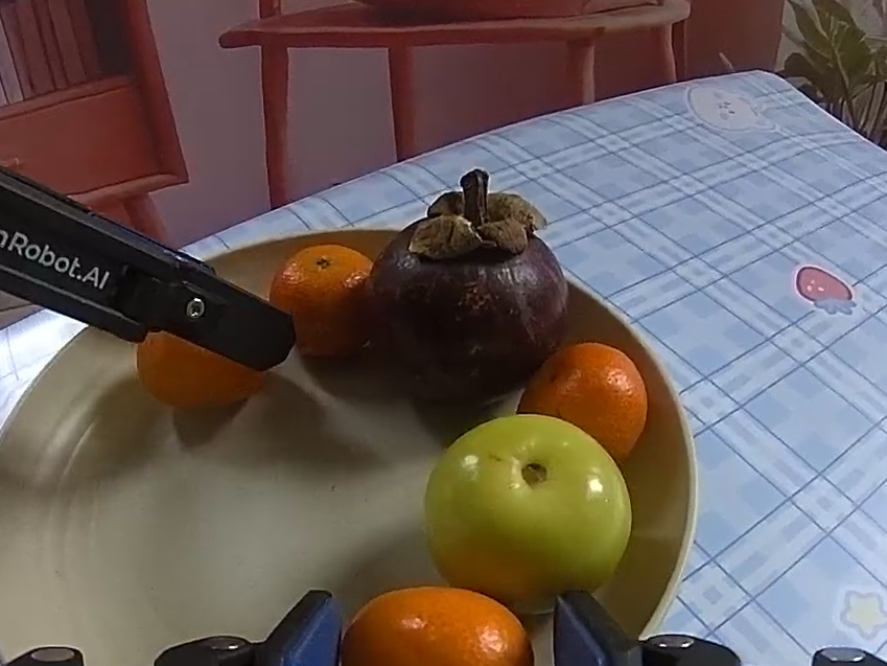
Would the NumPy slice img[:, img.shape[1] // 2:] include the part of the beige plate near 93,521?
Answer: No.
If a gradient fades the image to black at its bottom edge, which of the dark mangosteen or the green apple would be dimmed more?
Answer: The green apple.
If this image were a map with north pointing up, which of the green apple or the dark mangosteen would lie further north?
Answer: The dark mangosteen.
